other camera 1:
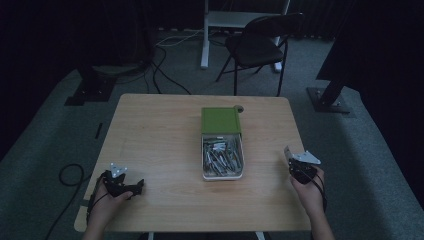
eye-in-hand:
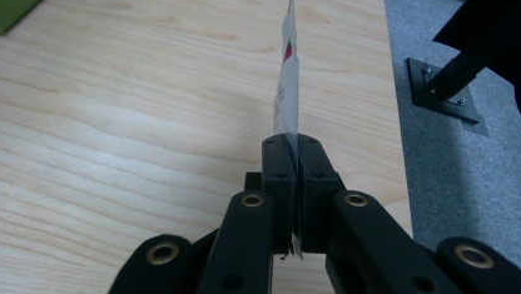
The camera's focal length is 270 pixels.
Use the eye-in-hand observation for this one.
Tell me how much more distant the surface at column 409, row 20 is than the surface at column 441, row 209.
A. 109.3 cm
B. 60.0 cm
B.
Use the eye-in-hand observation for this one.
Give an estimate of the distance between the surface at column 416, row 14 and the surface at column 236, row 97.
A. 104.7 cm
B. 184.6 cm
B.
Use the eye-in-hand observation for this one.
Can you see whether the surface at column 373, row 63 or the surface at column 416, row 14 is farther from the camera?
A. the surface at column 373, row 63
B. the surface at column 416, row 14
B.
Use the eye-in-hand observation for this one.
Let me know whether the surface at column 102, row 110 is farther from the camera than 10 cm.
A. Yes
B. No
A.
